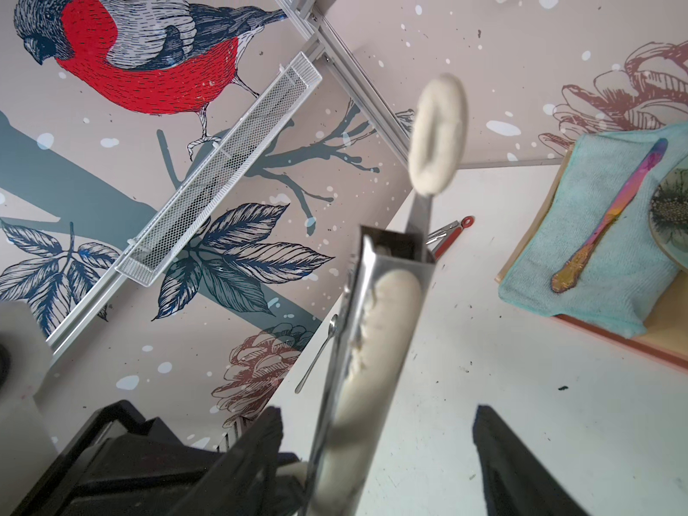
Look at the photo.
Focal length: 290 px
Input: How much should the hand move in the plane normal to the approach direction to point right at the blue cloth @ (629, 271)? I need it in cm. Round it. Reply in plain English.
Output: In the gripper frame, pointing the fingers straight at the blue cloth @ (629, 271) calls for a shift of 26 centimetres right and 6 centimetres down.
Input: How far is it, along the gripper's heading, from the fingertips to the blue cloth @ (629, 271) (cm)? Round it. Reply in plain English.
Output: For the fingertips to be even with the blue cloth @ (629, 271), the arm must advance 20 centimetres.
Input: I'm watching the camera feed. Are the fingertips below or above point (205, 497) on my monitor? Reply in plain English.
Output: The fingertips appear above point (205, 497) in the image.
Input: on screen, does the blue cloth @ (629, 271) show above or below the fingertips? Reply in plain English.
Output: In the photo, the blue cloth @ (629, 271) is above the fingertips.
